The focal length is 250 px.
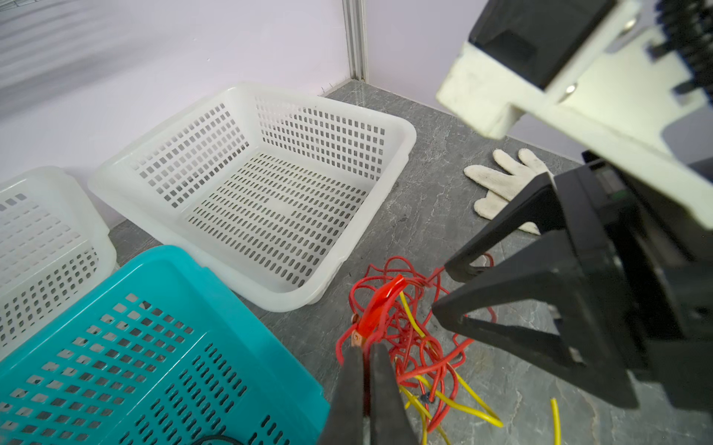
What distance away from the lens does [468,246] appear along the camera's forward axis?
157mm

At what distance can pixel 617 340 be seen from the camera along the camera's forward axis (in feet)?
0.27

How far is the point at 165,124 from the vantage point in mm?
367

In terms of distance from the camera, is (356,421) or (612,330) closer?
(356,421)

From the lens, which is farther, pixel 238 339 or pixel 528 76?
pixel 238 339

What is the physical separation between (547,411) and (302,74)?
0.66m

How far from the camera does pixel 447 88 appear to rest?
0.303 feet

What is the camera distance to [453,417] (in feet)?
0.75

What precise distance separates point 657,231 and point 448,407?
0.19m

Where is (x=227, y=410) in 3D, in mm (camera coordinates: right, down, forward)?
(-130, 174, 243)

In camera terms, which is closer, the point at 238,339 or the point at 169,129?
the point at 238,339

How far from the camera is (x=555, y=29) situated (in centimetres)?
7.1

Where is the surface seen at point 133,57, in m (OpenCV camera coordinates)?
(-0.333, -0.221, 0.366)

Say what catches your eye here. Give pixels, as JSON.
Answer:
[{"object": "red alligator clip", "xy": [380, 305]}]

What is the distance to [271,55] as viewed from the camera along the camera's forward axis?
0.51m

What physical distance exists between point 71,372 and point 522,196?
36.2cm

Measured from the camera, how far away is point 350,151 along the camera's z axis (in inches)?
15.12

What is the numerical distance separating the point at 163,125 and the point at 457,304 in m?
0.45
